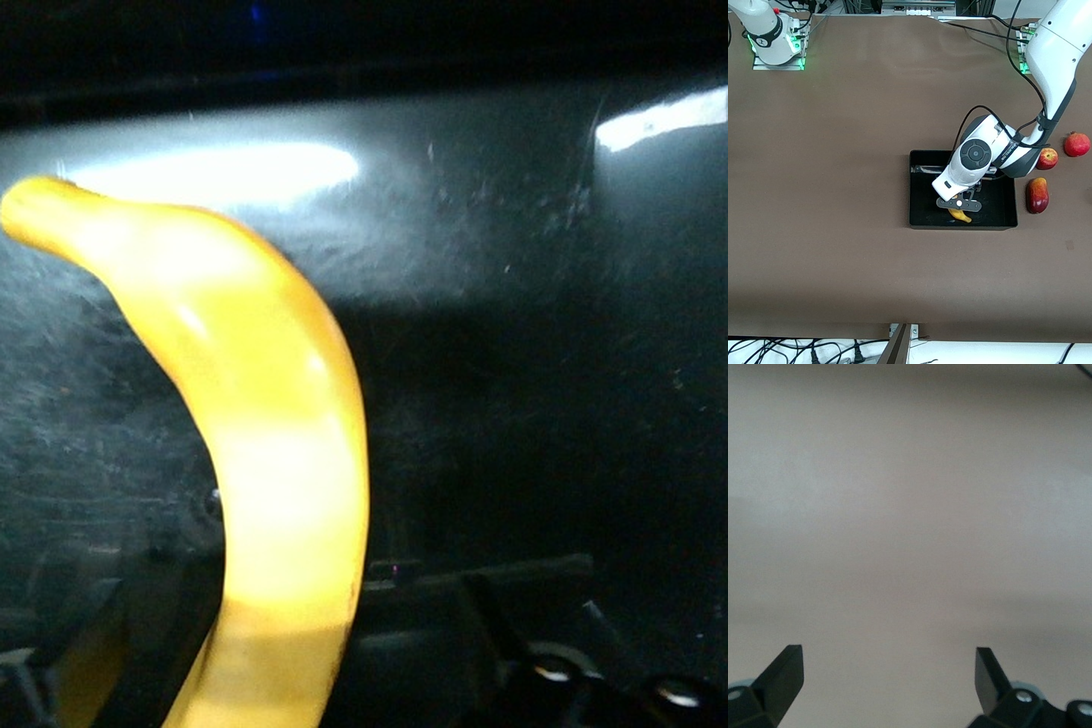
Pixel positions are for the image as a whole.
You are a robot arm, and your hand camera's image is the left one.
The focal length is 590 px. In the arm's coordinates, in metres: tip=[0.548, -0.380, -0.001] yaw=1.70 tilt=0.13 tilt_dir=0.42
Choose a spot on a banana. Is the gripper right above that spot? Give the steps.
Banana: pixel (284, 457)
Spot straight below the gripper: (295, 593)
Offset right in the picture ~ 0.000 m
Offset up in the picture ~ 0.050 m
Picture right, in the arm's axes = (cos(yaw), sin(yaw)) = (cos(1.70), sin(1.70)) = (-0.129, 0.992)
Picture up, in the arm's axes = (-sin(yaw), cos(yaw)) = (-0.992, -0.129)
Move = offset right * picture right + offset up * picture up = 0.000 * (-0.129, 0.992) + 0.050 * (-0.992, -0.129) = (-0.050, -0.006) m
Goal = tip + move = (0.548, -0.380) + (-0.050, -0.006) = (0.498, -0.386) m
Length of the move = sqrt((-0.050)**2 + (-0.006)**2) = 0.050 m
Lined up (within 0.02 m)? 0.050 >= 0.02, so no
